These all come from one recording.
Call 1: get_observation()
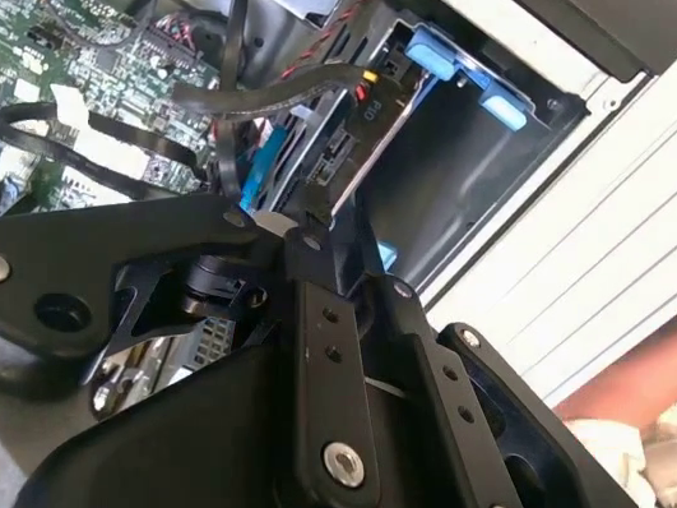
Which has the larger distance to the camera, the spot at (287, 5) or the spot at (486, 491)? the spot at (287, 5)
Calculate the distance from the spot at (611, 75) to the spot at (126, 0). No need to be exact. 26 centimeters
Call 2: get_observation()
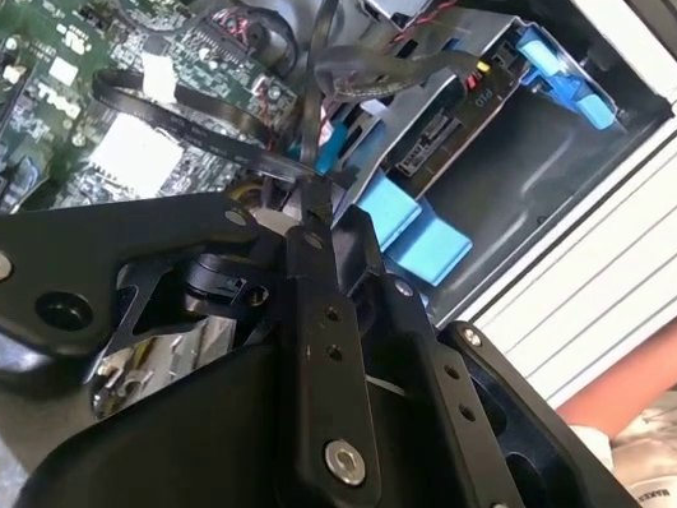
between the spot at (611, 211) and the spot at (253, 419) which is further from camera the spot at (611, 211)
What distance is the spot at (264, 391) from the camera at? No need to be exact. 8 centimeters
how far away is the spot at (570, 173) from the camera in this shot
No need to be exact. 22 centimeters
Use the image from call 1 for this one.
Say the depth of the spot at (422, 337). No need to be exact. 10 centimeters
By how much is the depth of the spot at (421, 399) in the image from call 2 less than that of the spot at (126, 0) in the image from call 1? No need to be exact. 19 centimeters
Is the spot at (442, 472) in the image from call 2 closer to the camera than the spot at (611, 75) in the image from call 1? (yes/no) yes
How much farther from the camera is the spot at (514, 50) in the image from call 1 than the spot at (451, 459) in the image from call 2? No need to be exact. 8 centimeters
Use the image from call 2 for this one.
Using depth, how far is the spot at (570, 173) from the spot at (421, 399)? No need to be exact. 17 centimeters
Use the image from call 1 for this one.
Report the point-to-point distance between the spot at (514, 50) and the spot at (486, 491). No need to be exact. 13 centimeters
